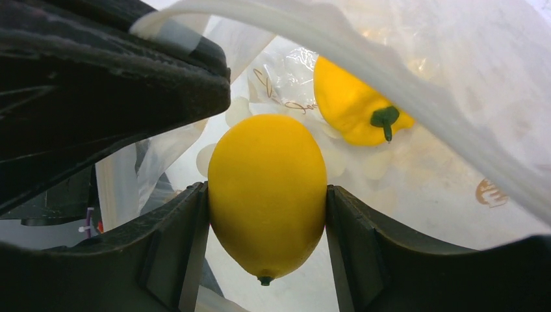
In the photo, does the yellow bell pepper lie right or left of the yellow round fruit seen at (266, 166)?
Answer:
Right
Versus the yellow round fruit seen at (266, 166), is the yellow bell pepper closer or farther in camera depth?
Answer:
Farther
To get to the yellow round fruit seen at (266, 166), does the yellow bell pepper need to travel up or down in the frame?
Answer:
Down
